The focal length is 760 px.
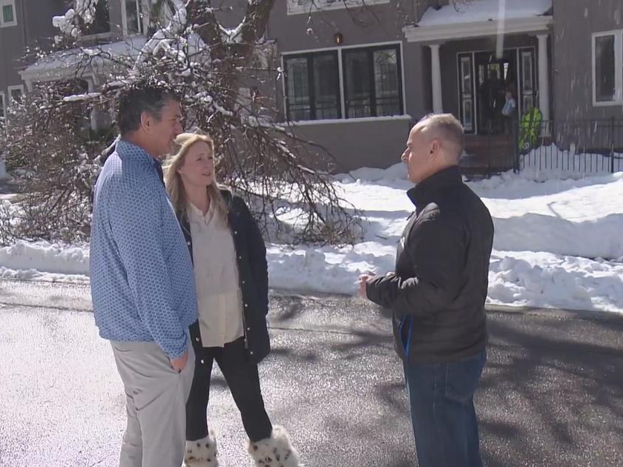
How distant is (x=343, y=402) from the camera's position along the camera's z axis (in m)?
5.10

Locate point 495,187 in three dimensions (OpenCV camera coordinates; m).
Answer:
(3.59, -0.89, 14.94)

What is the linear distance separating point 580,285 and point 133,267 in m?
5.67

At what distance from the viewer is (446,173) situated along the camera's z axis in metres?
3.04

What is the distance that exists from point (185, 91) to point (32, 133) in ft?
8.72

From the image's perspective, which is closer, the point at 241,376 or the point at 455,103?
the point at 241,376

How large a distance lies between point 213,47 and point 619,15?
1077 centimetres

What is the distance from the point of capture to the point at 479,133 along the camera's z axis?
2141cm

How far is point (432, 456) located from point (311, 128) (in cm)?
1713

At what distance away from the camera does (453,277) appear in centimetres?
294

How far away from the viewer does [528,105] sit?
2080cm

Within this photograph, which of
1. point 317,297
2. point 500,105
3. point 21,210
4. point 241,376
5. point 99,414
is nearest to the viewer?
point 241,376

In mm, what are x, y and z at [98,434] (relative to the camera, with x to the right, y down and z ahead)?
(-1338, 1259, 4694)

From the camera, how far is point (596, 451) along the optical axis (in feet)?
14.1

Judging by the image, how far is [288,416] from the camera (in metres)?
4.92

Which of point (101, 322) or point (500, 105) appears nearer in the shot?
point (101, 322)

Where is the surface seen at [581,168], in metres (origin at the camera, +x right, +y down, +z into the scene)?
(5.70, -1.37, 16.31)

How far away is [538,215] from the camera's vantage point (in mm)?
10305

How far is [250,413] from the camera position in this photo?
3.87m

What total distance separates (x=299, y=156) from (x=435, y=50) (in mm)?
9308

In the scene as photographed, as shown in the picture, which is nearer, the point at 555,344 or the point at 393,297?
the point at 393,297

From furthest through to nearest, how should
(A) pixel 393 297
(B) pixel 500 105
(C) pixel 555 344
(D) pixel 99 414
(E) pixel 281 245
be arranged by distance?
(B) pixel 500 105
(E) pixel 281 245
(C) pixel 555 344
(D) pixel 99 414
(A) pixel 393 297

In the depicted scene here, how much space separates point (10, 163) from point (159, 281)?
35.2 feet
